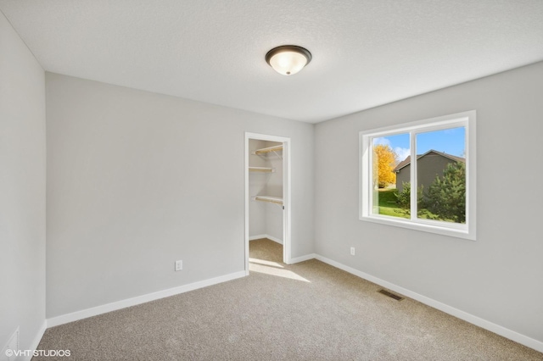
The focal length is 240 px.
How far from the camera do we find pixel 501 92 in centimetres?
228

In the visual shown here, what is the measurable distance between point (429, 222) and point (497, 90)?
153cm

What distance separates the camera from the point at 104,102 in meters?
2.59

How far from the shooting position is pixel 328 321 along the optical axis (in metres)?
2.46

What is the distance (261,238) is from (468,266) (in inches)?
156

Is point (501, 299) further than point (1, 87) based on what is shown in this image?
Yes

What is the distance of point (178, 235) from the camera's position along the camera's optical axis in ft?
9.98

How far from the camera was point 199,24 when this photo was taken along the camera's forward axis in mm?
1621

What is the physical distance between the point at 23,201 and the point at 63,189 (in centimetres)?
60

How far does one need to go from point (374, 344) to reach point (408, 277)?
1217 mm

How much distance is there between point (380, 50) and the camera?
1.92m

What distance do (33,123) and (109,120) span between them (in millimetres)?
656

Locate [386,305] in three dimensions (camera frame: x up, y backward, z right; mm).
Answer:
(-1424, -2779, 1308)

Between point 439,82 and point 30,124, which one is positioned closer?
point 30,124

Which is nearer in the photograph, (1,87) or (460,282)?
(1,87)

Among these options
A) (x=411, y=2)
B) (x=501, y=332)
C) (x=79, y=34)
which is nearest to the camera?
(x=411, y=2)

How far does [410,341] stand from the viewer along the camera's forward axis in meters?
2.16

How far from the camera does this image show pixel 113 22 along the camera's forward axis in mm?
1599

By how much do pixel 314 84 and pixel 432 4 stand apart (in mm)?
1282

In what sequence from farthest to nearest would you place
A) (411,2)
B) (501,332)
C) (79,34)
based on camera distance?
1. (501,332)
2. (79,34)
3. (411,2)

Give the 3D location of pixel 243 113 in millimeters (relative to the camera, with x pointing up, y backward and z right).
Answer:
(991, -3588, -405)

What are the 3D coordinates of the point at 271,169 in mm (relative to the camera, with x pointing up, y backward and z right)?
(237, -5469, -9)

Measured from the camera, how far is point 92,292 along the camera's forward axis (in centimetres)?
252
